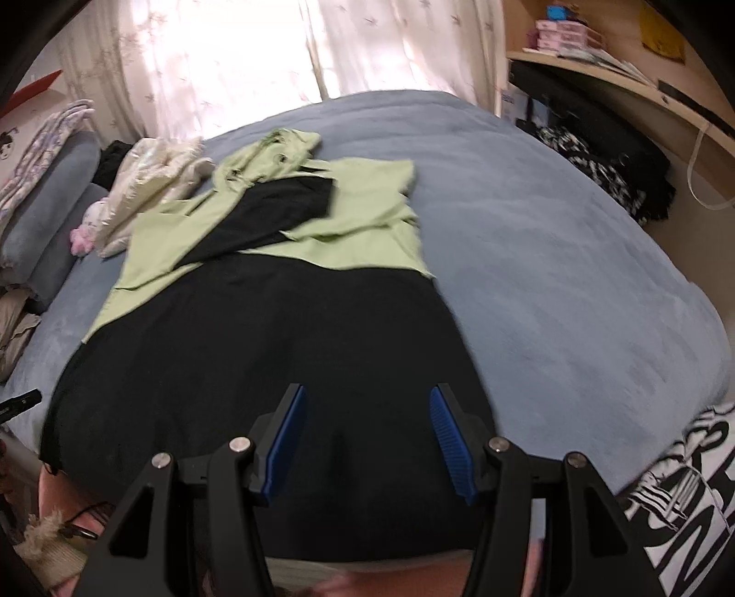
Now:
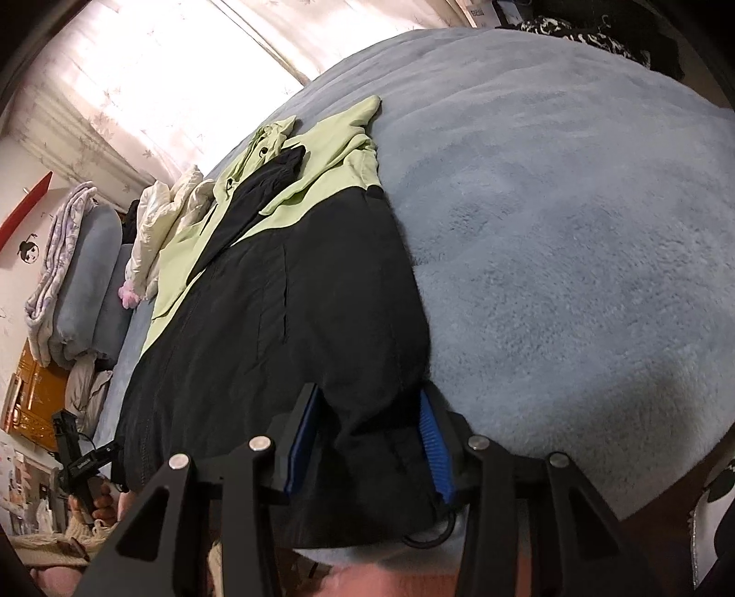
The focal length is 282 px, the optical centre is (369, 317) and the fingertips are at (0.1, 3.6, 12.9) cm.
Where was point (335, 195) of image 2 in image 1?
[396, 270]
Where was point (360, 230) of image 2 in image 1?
[425, 318]
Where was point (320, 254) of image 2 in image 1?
[383, 323]
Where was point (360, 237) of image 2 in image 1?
[426, 324]
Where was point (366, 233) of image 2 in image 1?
[431, 323]
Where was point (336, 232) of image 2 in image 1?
[399, 308]
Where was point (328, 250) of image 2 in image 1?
[393, 323]
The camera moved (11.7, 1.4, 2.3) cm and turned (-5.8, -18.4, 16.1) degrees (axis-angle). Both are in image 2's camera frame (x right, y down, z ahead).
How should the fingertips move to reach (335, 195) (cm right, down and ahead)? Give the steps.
In image 1: (396, 270)
Lens distortion: small
With the camera's turn undone = (396, 270) rotated by (5.8, 18.4, -16.1) degrees = (474, 215)
Shift in x = 474 - 335 = 139 px
Pixels from centre = 474 - 369 = 105 px
Depth = (focal length · move right - pixels from centre · move ahead) / shift = (282 · 11.7 - 105 · 2.3) / 139 = (3299.4 - 241.5) / 139 = 3057.9 / 139 = 22.0 cm
Right of the camera ≈ -2.8 cm
Down from the camera ≈ -10.2 cm
Offset = (right, down, depth) - fingertips = (-2.8, -10.2, 22.0) - (0.1, 3.6, 12.9) = (-2.9, -13.8, 9.1) cm
Would closing now pinch that exact spot? no
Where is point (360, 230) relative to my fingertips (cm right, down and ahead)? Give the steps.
In image 1: (425, 318)
Lens distortion: small
With the camera's turn undone = (425, 318) rotated by (5.8, 18.4, -16.1) degrees = (522, 256)
Shift in x = 522 - 360 = 162 px
Pixels from centre = 522 - 369 = 153 px
Depth = (focal length · move right - pixels from centre · move ahead) / shift = (282 · 11.7 - 153 · 2.3) / 162 = (3299.4 - 351.9) / 162 = 2947.5 / 162 = 18.2 cm
Right of the camera ≈ -0.6 cm
Down from the camera ≈ -5.8 cm
Offset = (right, down, depth) - fingertips = (-0.6, -5.8, 18.2) - (0.1, 3.6, 12.9) = (-0.7, -9.4, 5.3) cm
Would closing now pinch that exact spot? no
